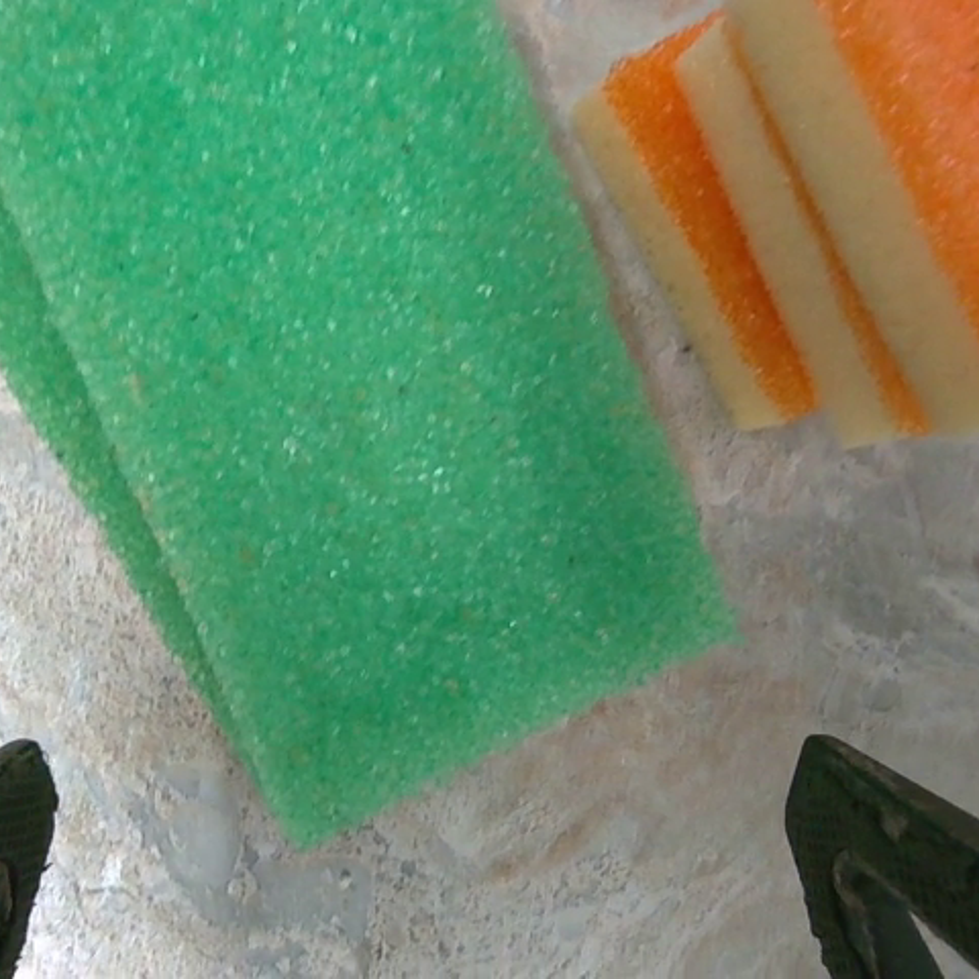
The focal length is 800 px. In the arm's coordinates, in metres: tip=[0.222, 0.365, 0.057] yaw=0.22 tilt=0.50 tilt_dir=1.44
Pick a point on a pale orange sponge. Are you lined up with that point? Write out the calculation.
Pale orange sponge: pixel (639, 137)
Spot straight below the gripper: (412, 765)
Gap right in the image: about 0.044 m
Gap up in the image: about 0.095 m
Image right, in the arm's axes = (cos(yaw), sin(yaw)) = (cos(0.22), sin(0.22)) = (0.976, 0.218)
Image up, in the arm's axes = (-sin(yaw), cos(yaw)) = (-0.218, 0.976)
Move = gap right * image right + gap up * image up = 0.044 * (0.976, 0.218) + 0.095 * (-0.218, 0.976) = (0.022, 0.102) m
New position = tip + move = (0.222, 0.365) + (0.022, 0.102) = (0.244, 0.467) m
Length of the move = sqrt(0.022^2 + 0.102^2) = 0.104 m
Lined up (within 0.02 m)? 0.104 >= 0.02, so no
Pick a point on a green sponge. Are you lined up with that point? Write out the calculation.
Green sponge: pixel (296, 225)
Spot straight below the gripper: (412, 765)
Gap right in the image: about -0.015 m
Gap up in the image: about 0.068 m
Image right, in the arm's axes = (cos(yaw), sin(yaw)) = (cos(0.22), sin(0.22)) = (0.976, 0.218)
Image up, in the arm's axes = (-sin(yaw), cos(yaw)) = (-0.218, 0.976)
Move = gap right * image right + gap up * image up = -0.015 * (0.976, 0.218) + 0.068 * (-0.218, 0.976) = (-0.029, 0.063) m
New position = tip + move = (0.222, 0.365) + (-0.029, 0.063) = (0.193, 0.428) m
Length of the move = sqrt((-0.029)^2 + 0.063^2) = 0.069 m
Lined up (within 0.02 m)? 0.069 >= 0.02, so no
